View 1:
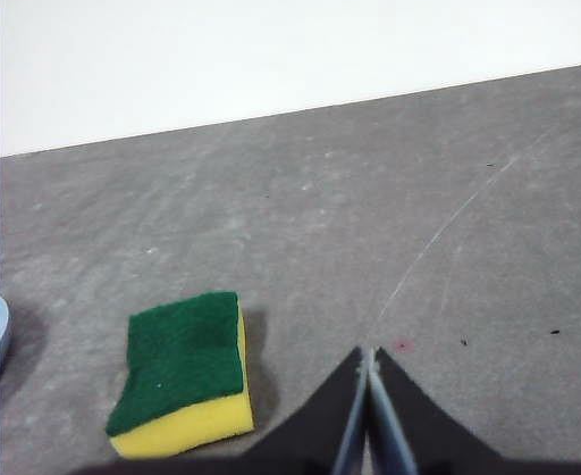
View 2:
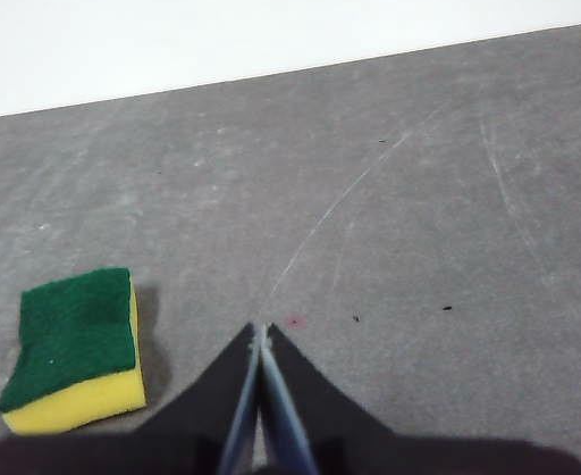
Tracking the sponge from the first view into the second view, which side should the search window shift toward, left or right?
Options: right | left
left
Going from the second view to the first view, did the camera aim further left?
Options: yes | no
yes
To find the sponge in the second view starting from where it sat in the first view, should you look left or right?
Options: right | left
left
